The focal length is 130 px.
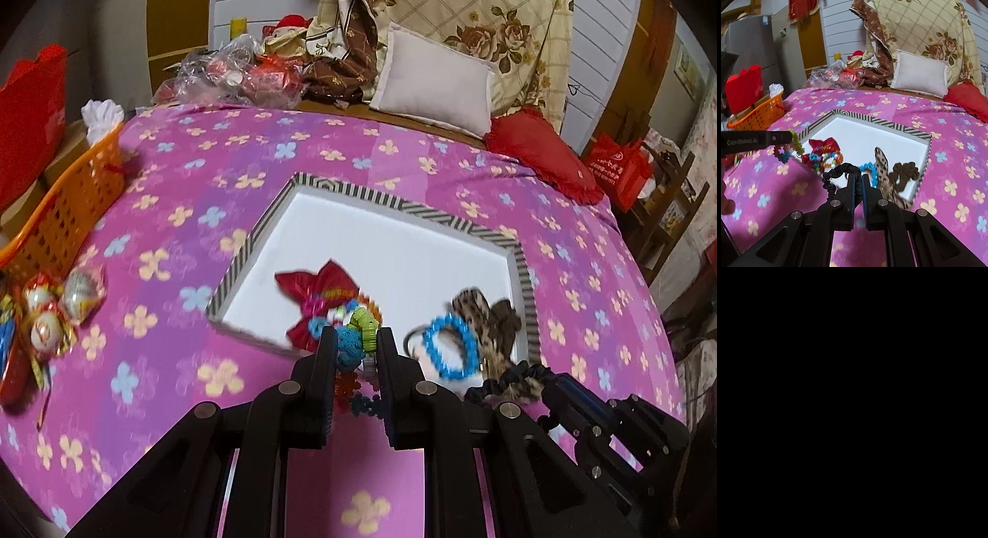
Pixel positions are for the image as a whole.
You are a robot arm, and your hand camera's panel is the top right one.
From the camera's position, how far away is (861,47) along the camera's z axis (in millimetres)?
953

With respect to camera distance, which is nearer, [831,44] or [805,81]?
[831,44]

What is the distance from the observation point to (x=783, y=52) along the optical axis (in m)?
1.22

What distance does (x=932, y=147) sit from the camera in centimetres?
29.9

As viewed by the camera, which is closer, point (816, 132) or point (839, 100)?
point (816, 132)

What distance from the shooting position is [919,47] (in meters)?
0.72

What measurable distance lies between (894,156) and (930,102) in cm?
40.9

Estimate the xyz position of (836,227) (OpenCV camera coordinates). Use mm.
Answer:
(-11, 56, 60)

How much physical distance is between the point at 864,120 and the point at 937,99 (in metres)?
0.60

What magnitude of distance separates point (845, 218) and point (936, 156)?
0.30m

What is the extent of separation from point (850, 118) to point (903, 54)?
0.80 meters

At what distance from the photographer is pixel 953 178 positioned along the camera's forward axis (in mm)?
211

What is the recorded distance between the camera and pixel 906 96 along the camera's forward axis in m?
0.58

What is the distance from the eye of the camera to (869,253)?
0.13 metres

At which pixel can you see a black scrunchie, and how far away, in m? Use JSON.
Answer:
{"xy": [840, 170], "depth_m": 0.145}

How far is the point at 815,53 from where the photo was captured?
3.679 feet

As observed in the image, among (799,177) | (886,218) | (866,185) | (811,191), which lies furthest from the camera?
(799,177)

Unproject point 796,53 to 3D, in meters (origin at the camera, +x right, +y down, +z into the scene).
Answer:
(-0.679, -0.979, 1.187)
